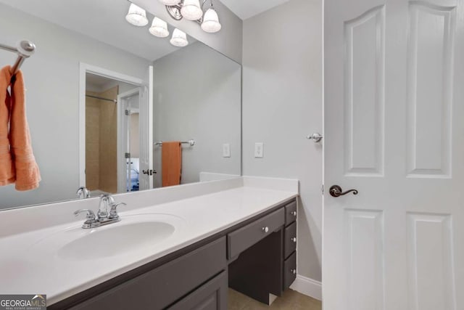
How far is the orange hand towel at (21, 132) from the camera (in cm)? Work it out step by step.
Opposite edges: (16, 73), (28, 190)
True size ≈ 33.3 cm
Size in pixels = sqrt((28 - 16)^2 + (190 - 73)^2) = 118 px
Focal length ≈ 210 px
Depth = focal length * true size / size in pixels = 210 * 33.3 / 118 = 59.3 cm
